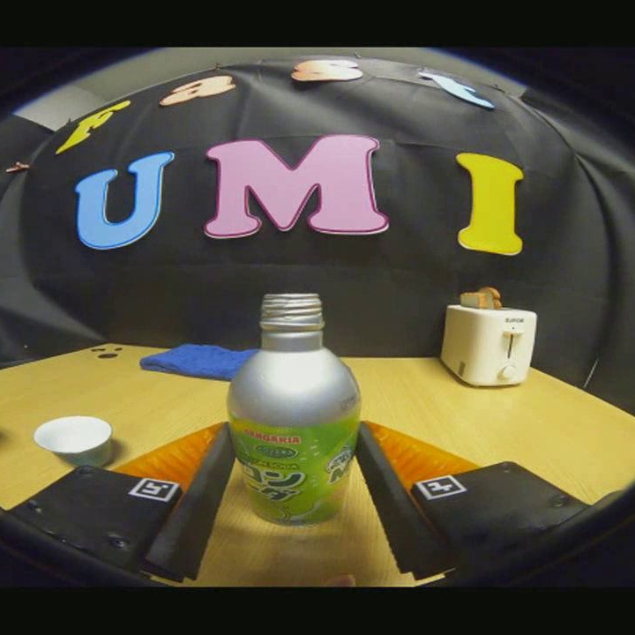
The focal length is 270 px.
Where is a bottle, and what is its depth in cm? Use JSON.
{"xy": [294, 389], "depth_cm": 10.8}
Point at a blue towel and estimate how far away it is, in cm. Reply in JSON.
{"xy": [196, 360], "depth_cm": 54.7}
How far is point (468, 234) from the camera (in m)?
0.440
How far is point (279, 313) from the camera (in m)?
0.116
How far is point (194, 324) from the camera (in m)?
0.615
